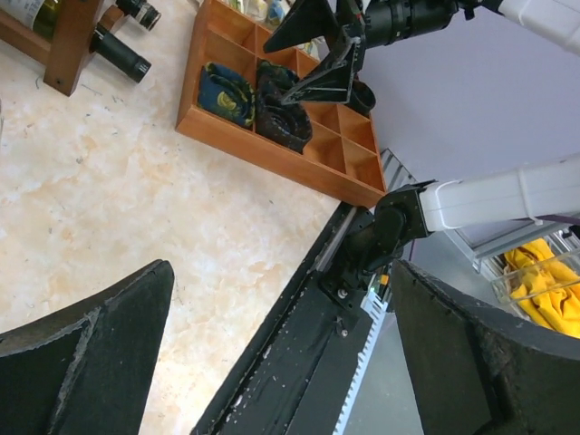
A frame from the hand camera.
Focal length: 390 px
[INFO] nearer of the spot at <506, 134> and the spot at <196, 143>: the spot at <196, 143>
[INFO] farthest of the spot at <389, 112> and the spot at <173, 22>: the spot at <389, 112>
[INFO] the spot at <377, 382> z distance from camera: 51.0cm
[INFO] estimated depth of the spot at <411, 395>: 53.8cm
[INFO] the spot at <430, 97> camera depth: 73.4cm
